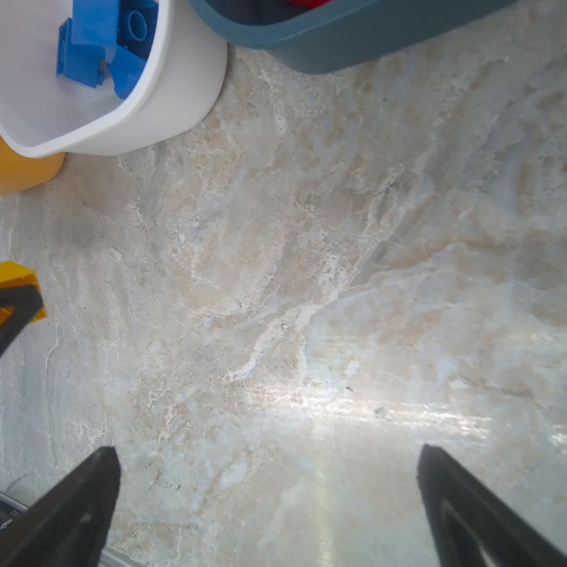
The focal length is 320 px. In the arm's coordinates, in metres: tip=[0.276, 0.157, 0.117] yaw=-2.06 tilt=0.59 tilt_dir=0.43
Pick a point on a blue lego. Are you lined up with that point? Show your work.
Blue lego: at (77, 57)
Where the gripper would land: (350, 353)
Error right in the image ≈ -0.170 m
Error up in the image ≈ 0.172 m
Image right, in the arm's axes = (cos(yaw), sin(yaw)) = (cos(-2.06), sin(-2.06)) = (-0.470, -0.883)
Image up, in the arm's axes = (-sin(yaw), cos(yaw)) = (0.883, -0.470)
Move = error right × image right + error up × image up = -0.170 × (-0.470, -0.883) + 0.172 × (0.883, -0.470) = (0.232, 0.069) m
Target = tip + move = (0.276, 0.157) + (0.232, 0.069) = (0.508, 0.226) m
Length of the move = √(0.232² + 0.069²) = 0.242 m
Lined up (within 0.02 m)? 0.242 ≥ 0.02, so no
